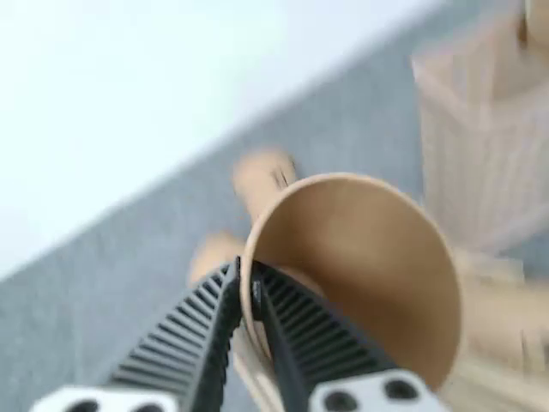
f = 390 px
Work out how far the spot at 464,92 is from the camera's viewpoint.
Answer:
29.6 centimetres.
Which object has the greater depth, the spot at 449,109 or the spot at 58,17?
Answer:
The spot at 58,17.
Depth check: is the spot at 40,371 in front of the spot at 412,39 from the camera's point of view?
Answer:
Yes.
